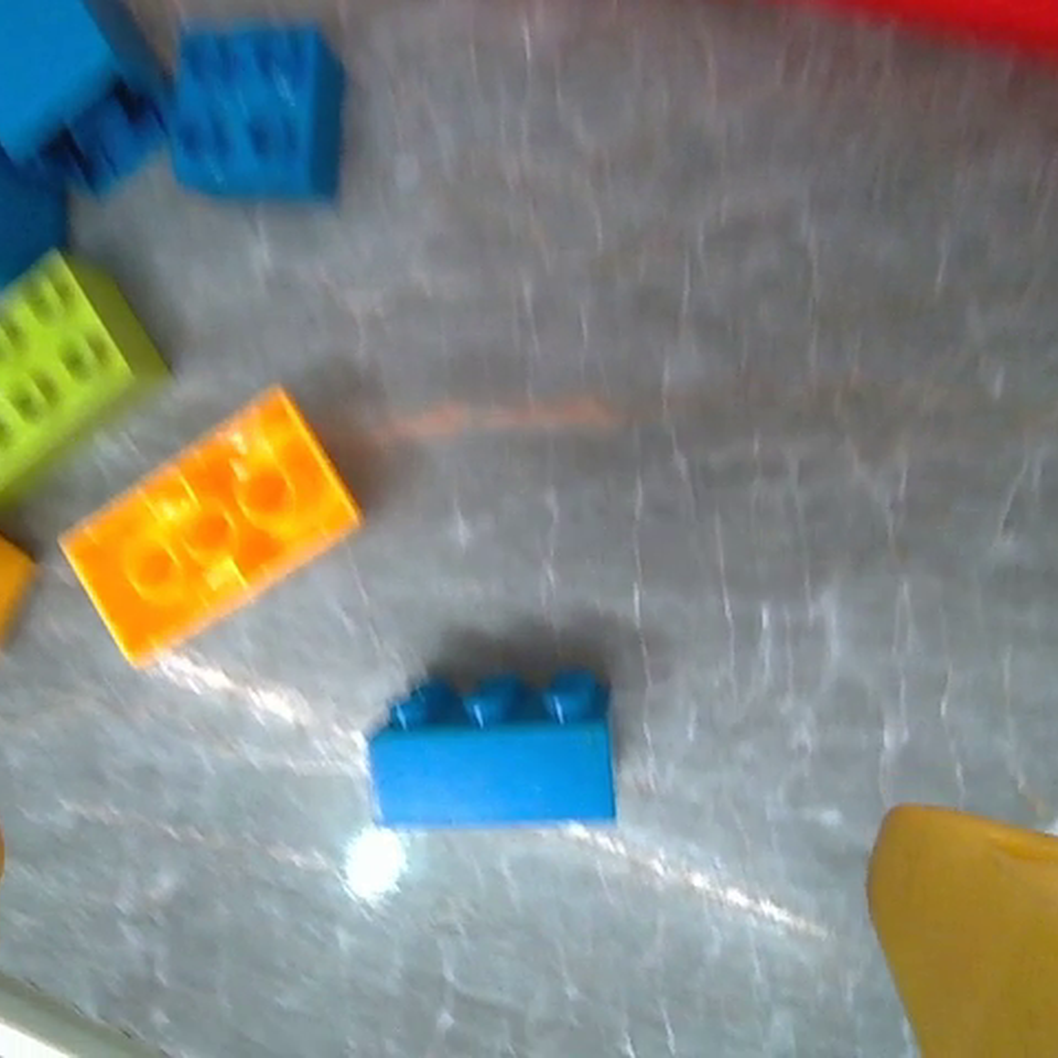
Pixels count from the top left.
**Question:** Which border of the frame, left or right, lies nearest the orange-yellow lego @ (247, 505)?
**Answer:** left

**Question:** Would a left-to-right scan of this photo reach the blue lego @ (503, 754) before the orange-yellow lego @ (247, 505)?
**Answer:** no

